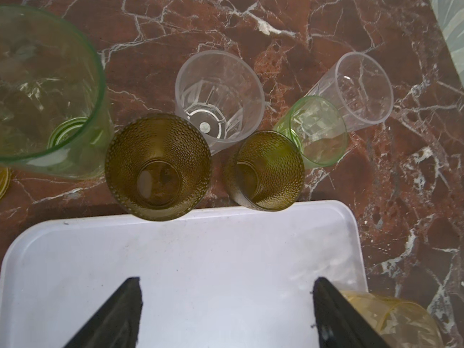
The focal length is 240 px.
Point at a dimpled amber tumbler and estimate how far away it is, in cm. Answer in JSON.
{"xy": [146, 148], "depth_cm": 21.9}
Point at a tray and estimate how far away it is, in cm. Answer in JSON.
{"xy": [227, 267], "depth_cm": 26.9}
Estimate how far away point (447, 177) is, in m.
0.419
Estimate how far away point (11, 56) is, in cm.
14.7
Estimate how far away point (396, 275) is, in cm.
34.1
